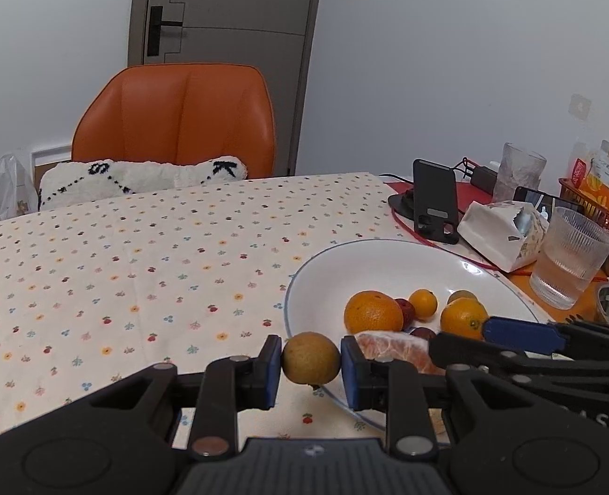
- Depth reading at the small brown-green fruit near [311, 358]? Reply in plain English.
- About 14.0 cm.
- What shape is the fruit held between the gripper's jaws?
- It is round, like a small ball.
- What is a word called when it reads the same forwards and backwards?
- It is called a palindrome.
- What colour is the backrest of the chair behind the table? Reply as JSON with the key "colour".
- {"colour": "orange-brown"}
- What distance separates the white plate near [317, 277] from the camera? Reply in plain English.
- The depth is 26.9 cm.
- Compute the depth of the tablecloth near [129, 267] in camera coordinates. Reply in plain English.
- Close to 29.9 cm.
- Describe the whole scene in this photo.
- A black gripper holds a small round fruit above a table with a patterned cloth, beside a plate holding more fruit. Drinking glasses and a dark phone-like device sit at the far right of the table. A chair and a closed door are in the background.
